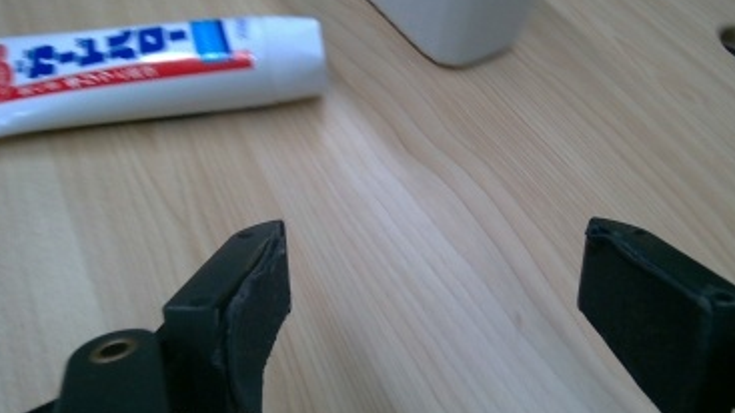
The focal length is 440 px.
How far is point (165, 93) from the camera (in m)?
0.189
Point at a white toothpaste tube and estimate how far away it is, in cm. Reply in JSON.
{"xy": [63, 79], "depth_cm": 18.1}
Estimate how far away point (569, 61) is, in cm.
27.7
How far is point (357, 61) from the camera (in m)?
0.248
